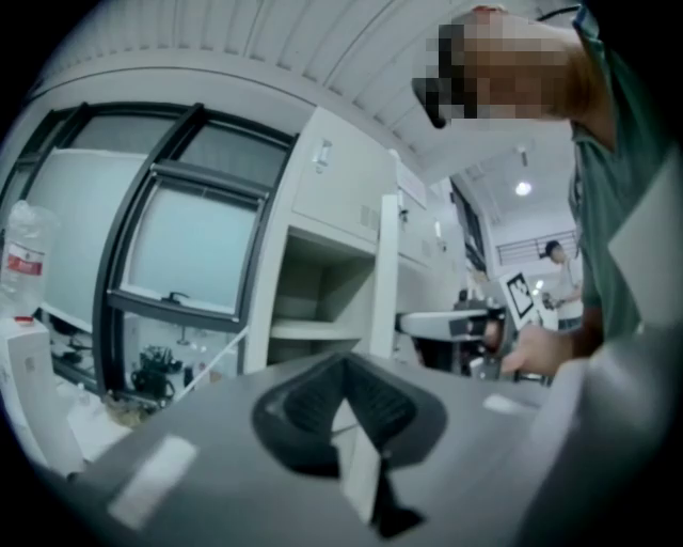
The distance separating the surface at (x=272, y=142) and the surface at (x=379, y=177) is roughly 127.1 cm.
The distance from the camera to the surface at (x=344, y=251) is 43.7 cm.
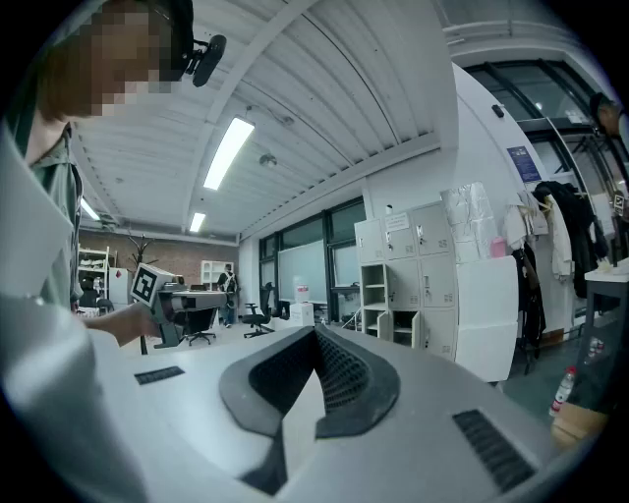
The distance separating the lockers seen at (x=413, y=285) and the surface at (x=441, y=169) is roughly 143.1 cm.
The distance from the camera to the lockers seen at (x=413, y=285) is 113.2 cm.
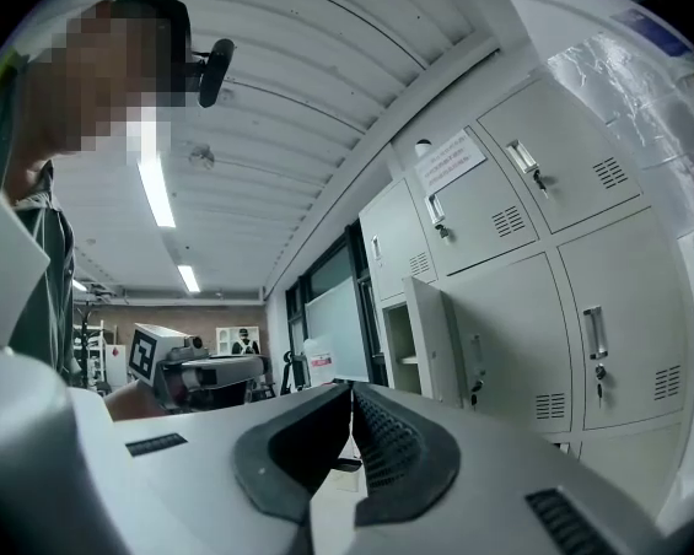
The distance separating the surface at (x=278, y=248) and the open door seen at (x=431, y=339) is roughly 303.6 cm.
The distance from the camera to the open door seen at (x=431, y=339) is 31.8 cm.
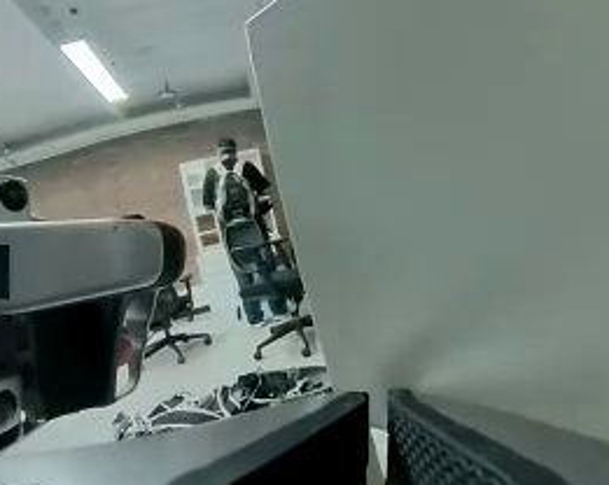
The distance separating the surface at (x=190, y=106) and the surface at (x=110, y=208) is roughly 164.5 cm.
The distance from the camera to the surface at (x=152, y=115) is 421.8 cm.
